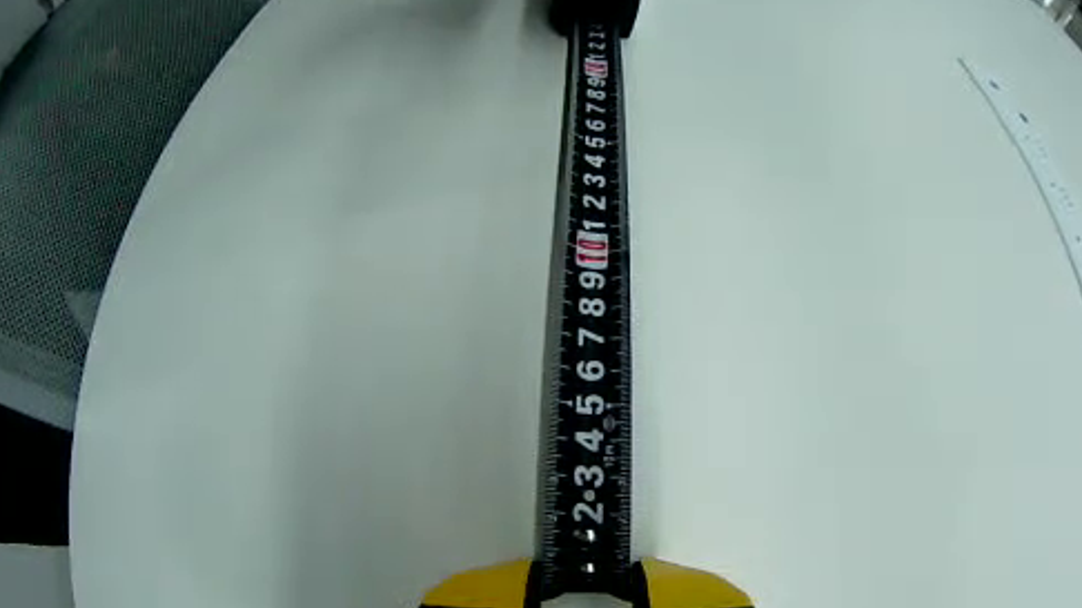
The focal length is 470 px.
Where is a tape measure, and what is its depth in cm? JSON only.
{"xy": [582, 553], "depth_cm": 10.9}
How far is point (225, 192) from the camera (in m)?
0.178
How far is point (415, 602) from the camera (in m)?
0.122
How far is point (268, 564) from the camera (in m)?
0.123
